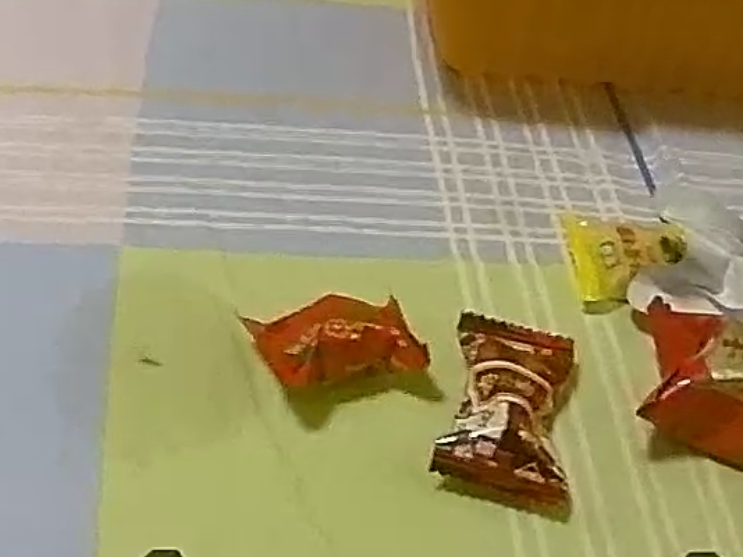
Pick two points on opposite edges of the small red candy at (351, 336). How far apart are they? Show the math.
True span ~ 3.9 cm
Edges: (257, 351), (409, 327)
Span in pixels = sqrt((409 - 257)**2 + (351 - 327)**2) = 154 px
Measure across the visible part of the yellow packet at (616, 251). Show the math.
True span ~ 3.6 cm
Edges: (568, 263), (684, 235)
Span in pixels = sqrt((684 - 568)**2 + (263 - 235)**2) = 119 px
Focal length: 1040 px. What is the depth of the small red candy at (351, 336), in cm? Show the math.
Depth = focal length * true span / span in pixels = 1040 * 3.9 / 154 = 26.3 cm
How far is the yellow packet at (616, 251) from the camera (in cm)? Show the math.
Depth = focal length * true span / span in pixels = 1040 * 3.6 / 119 = 31.5 cm
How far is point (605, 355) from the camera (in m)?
0.294
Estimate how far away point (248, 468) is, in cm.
24.7
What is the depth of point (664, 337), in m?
0.284
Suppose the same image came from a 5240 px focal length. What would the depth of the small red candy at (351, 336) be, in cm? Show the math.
Depth = focal length * true span / span in pixels = 5240 * 3.9 / 154 = 132.7 cm
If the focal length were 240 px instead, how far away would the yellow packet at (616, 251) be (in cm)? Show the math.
Depth = focal length * true span / span in pixels = 240 * 3.6 / 119 = 7.3 cm
